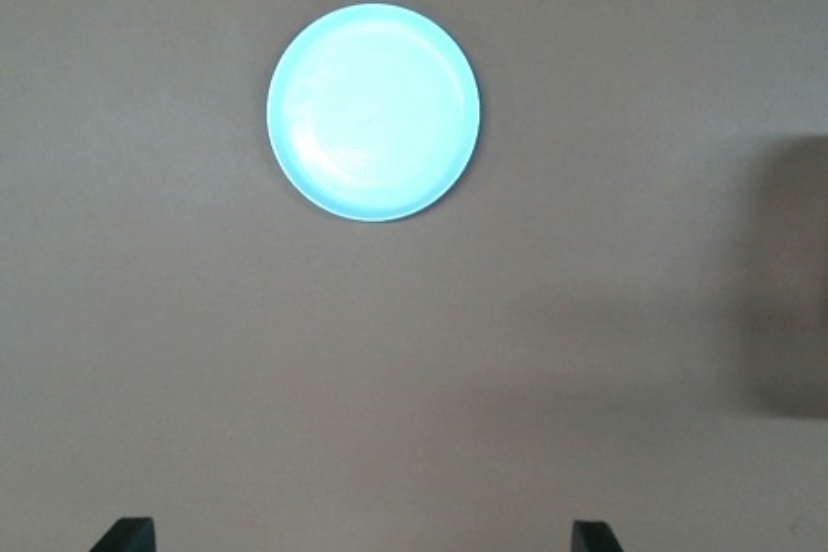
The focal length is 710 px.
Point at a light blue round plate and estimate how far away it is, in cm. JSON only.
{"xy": [374, 109], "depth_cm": 62.2}
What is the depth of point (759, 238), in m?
0.633
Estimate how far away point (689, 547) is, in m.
0.669
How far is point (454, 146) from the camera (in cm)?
62.0
